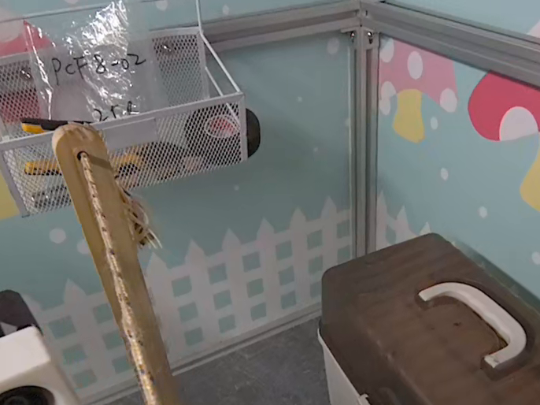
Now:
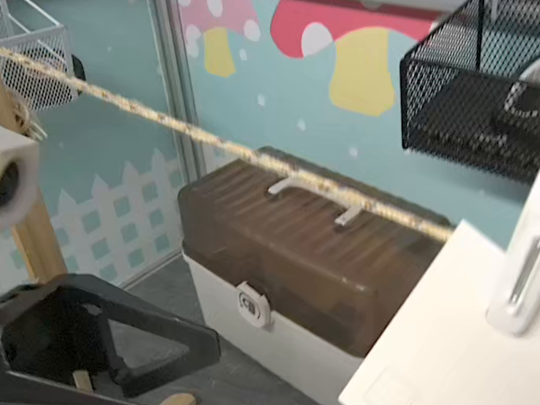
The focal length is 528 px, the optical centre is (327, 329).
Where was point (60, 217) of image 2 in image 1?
[221, 254]
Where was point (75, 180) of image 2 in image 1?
[244, 222]
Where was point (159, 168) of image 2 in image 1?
[328, 217]
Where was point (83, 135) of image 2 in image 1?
[258, 181]
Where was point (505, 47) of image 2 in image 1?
out of view
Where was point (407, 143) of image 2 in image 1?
out of view
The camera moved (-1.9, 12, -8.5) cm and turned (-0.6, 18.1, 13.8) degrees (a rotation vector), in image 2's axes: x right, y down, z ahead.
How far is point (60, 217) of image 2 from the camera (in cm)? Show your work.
Same point in image 1: (221, 254)
Lens distortion: small, but non-square pixels can throw off triangulation
Estimated depth ≈ 83.1 cm
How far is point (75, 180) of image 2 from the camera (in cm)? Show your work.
Same point in image 1: (244, 222)
Lens distortion: small, but non-square pixels can throw off triangulation
Estimated depth ≈ 83.0 cm
